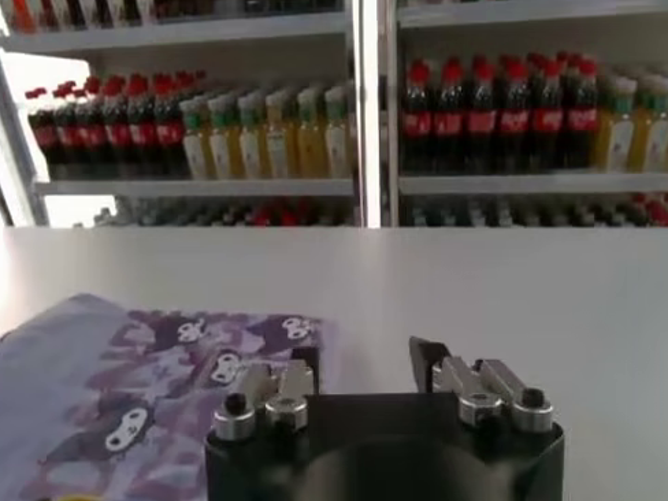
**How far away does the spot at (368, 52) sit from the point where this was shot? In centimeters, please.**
86.9

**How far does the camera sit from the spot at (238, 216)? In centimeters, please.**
133.1

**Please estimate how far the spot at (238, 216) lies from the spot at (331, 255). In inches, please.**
34.0

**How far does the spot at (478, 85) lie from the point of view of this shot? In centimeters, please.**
97.0

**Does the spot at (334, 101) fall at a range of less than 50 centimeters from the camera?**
No

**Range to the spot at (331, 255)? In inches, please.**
20.3

